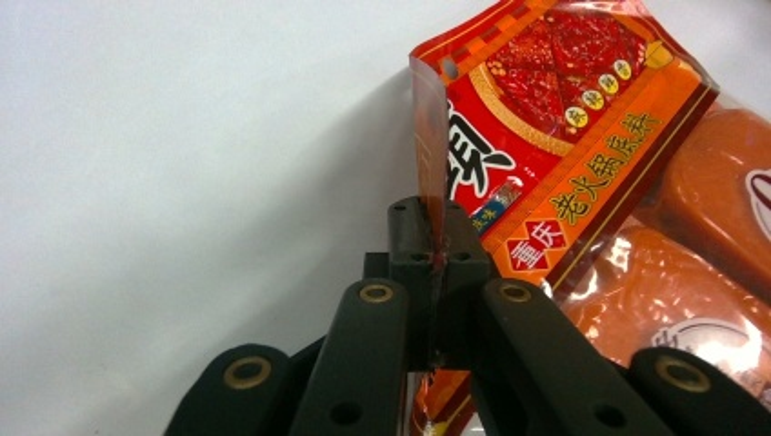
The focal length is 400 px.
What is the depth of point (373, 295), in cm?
7.1
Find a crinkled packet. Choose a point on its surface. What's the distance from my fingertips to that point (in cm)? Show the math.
Where the fingertips would meet: pixel (419, 244), depth ≈ 11.4 cm
Crinkled packet: pixel (562, 95), depth ≈ 14.4 cm
Ahead = object depth − fingertip depth = 14.4 − 11.4 = 3.0 cm
Right of the fingertips ≈ 5.5 cm
Down from the fingertips ≈ -5.3 cm
Straight-line distance = √(ahead² + right² + down²) = √(3.0² + 5.5² + (-5.3)²) = 8.2 cm
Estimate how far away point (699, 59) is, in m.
0.181
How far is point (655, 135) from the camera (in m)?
0.136
